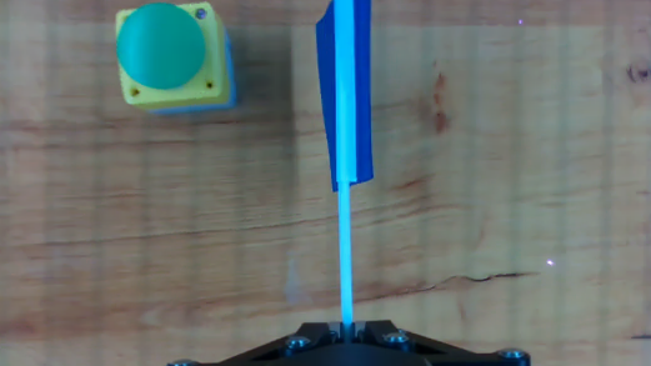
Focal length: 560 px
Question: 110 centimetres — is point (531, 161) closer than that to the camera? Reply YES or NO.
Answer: YES

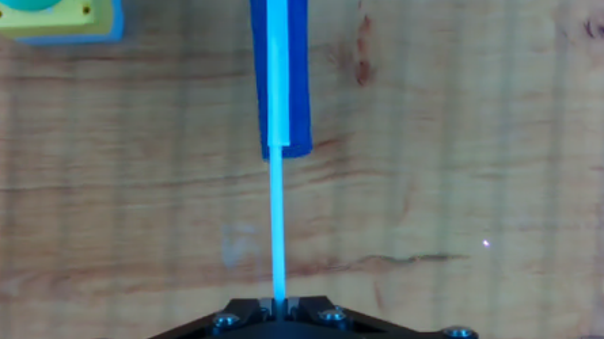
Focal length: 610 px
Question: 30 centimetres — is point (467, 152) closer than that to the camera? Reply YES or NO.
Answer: NO

